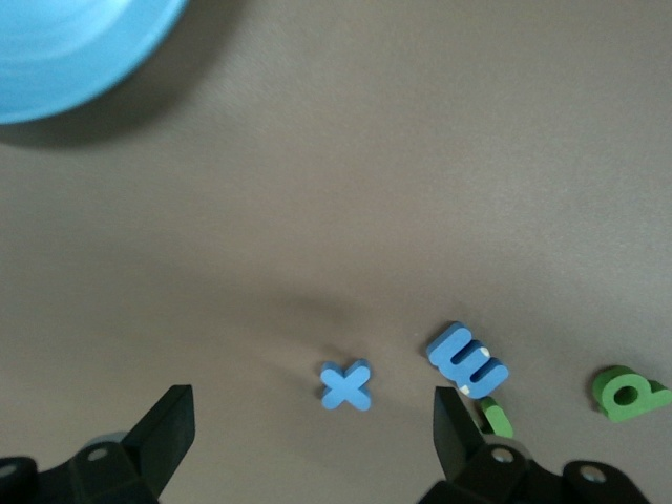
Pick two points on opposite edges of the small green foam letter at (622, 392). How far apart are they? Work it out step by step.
Physical span ≈ 2.8 cm
Endpoints: (597, 402), (652, 381)
Apparent span = sqrt((652 - 597)^2 + (402 - 381)^2) = 59 px
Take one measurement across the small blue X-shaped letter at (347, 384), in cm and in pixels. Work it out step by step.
Physical span ≈ 1.9 cm
Endpoints: (324, 384), (363, 384)
Apparent span = 363 - 324 = 39 px
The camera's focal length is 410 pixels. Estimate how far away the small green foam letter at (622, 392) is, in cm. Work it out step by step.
Distance = focal length * physical span / apparent span = 410 * 2.8 / 59 = 19.5 cm
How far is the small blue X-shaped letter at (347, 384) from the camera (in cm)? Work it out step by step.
Distance = focal length * physical span / apparent span = 410 * 1.9 / 39 = 20.0 cm
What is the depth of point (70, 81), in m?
0.156
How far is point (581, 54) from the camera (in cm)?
17.3
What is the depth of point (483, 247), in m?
0.192
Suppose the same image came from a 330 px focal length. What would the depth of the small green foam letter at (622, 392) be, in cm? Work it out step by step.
Distance = focal length * physical span / apparent span = 330 * 2.8 / 59 = 15.7 cm
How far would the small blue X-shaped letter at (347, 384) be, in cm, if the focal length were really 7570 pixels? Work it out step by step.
Distance = focal length * physical span / apparent span = 7570 * 1.9 / 39 = 368.8 cm
